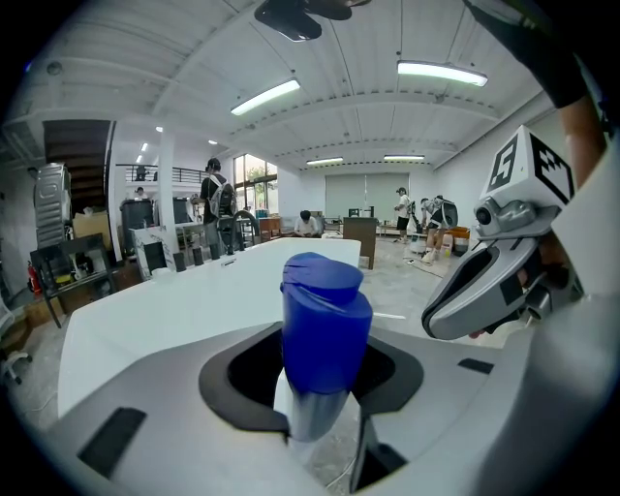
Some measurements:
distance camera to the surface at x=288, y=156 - 4.14 m.
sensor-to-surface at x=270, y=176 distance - 4.82 m.
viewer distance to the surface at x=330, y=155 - 3.96 m.
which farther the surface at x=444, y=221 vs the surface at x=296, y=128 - The surface at x=296, y=128.
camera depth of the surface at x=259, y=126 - 2.41 m.
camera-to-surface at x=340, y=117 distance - 2.37 m.
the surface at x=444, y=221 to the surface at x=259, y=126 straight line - 3.99 m.
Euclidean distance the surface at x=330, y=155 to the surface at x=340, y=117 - 1.59 m.
